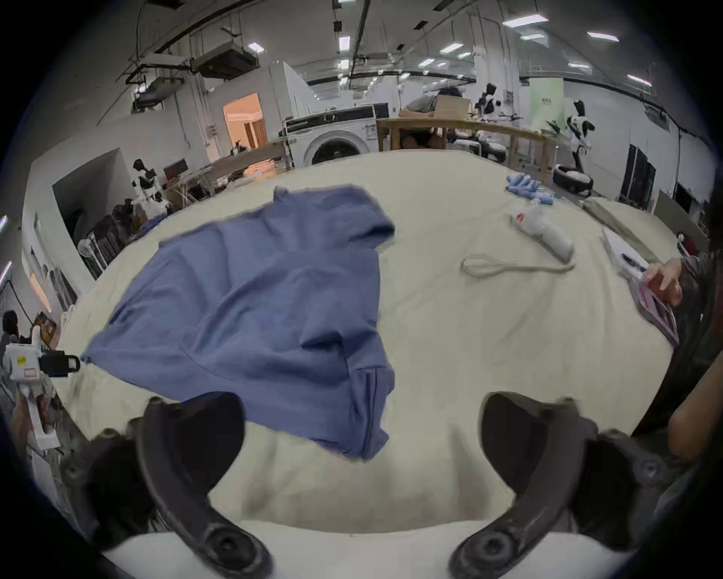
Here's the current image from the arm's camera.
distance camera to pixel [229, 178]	293.6 centimetres
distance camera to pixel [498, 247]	24.2 centimetres
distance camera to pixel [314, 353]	18.5 centimetres
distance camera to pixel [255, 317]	22.3 centimetres
